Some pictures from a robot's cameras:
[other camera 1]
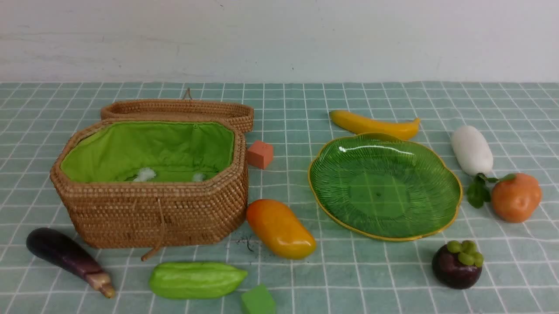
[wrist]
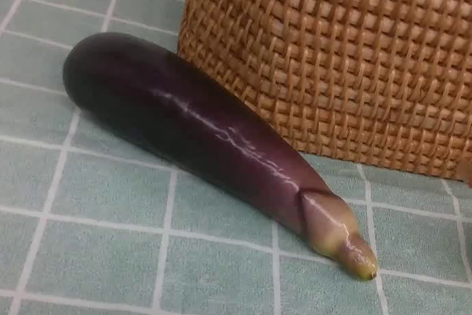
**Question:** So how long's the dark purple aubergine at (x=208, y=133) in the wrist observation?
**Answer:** approximately 15.0 cm

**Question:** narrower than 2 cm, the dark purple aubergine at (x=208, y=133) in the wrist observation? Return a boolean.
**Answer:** false

